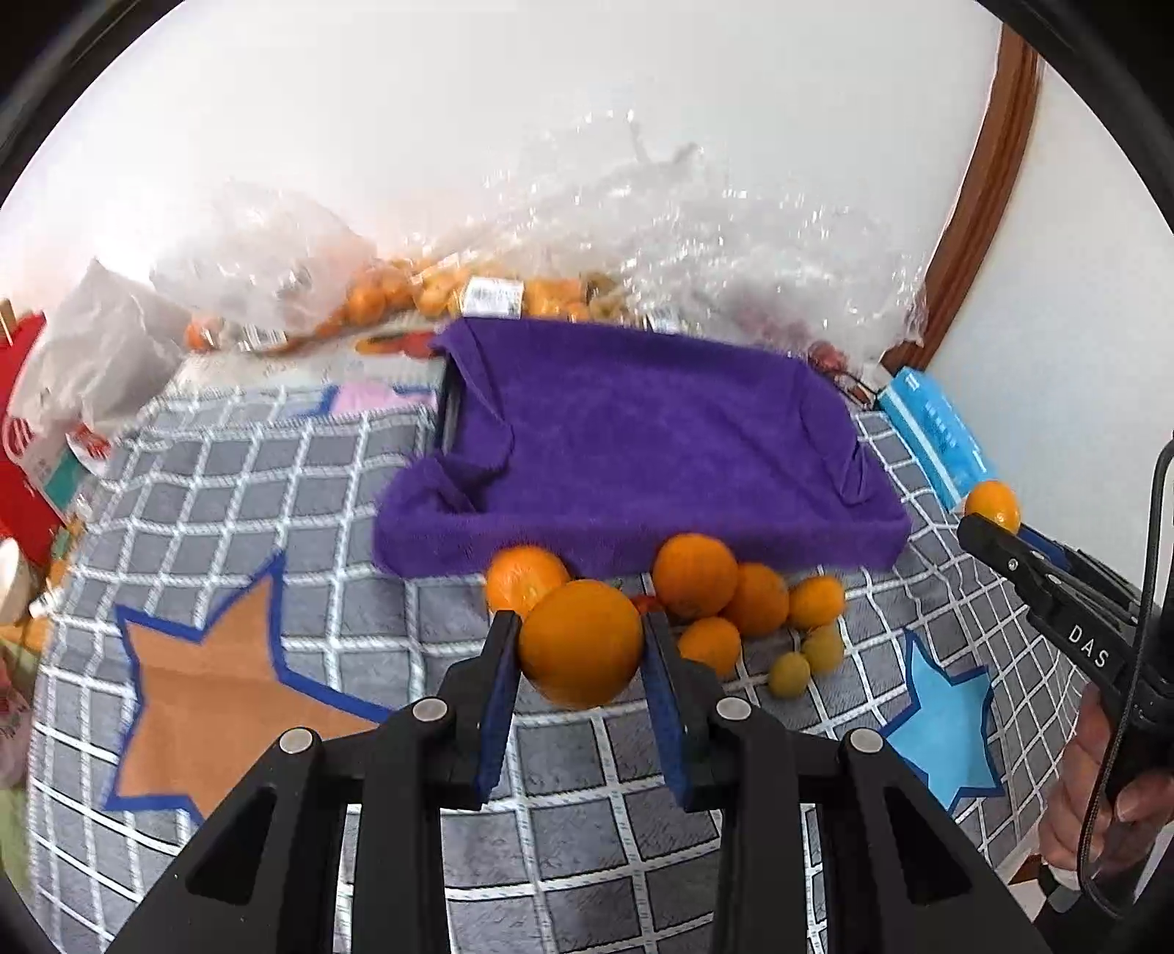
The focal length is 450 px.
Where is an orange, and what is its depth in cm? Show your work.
Location: (580, 643)
Edges: (537, 689), (628, 598)
Apparent span = √((628 - 537)² + (689 - 598)²) = 129 px
Real span ≈ 3.1 cm
Depth = focal length × real span / apparent span = 450 × 3.1 / 129 = 10.8 cm
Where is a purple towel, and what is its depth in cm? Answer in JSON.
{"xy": [601, 442], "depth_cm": 30.5}
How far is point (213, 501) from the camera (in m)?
0.22
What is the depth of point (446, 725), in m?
0.07
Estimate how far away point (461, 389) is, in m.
0.30
